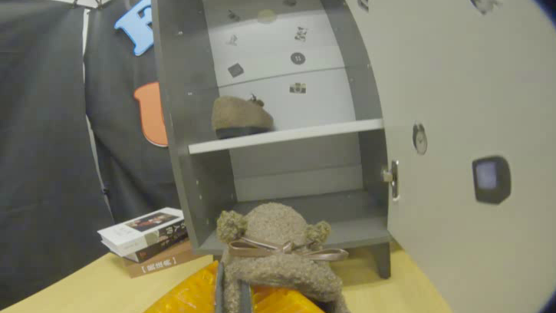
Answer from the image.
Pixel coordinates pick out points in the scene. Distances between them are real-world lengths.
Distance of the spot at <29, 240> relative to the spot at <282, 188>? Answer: The actual distance between the spot at <282, 188> and the spot at <29, 240> is close to 37.7 inches.
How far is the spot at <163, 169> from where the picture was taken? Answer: The distance between the lens and the spot at <163, 169> is 33.4 inches.
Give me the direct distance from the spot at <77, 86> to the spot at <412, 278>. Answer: Going straight from the spot at <77, 86> to the spot at <412, 278> covers 53.7 inches.
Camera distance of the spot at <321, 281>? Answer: The spot at <321, 281> appears at a camera distance of 4.3 inches.
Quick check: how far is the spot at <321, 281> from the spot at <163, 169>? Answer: The 3D distance between the spot at <321, 281> and the spot at <163, 169> comes to 34.1 inches.
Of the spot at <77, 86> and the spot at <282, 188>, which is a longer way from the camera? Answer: Between the spot at <77, 86> and the spot at <282, 188>, the object deeper in the scene is the spot at <77, 86>.
